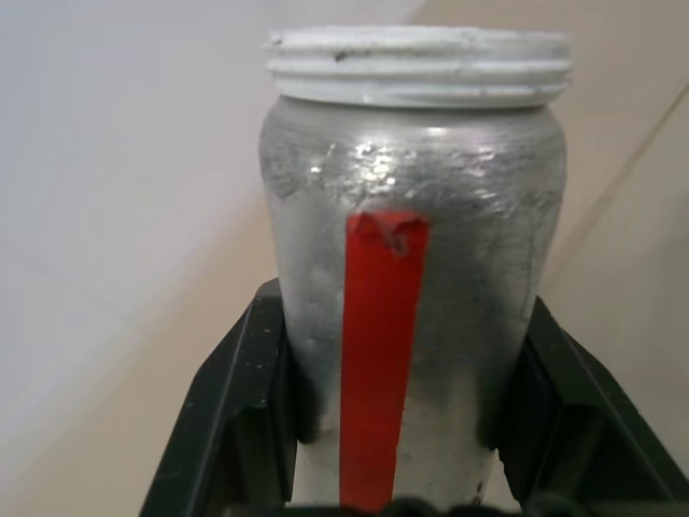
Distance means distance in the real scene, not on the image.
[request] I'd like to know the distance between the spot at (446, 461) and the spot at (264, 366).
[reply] 0.035 metres
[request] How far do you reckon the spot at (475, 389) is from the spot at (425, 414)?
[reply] 0.008 metres
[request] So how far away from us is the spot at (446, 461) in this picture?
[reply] 0.070 metres
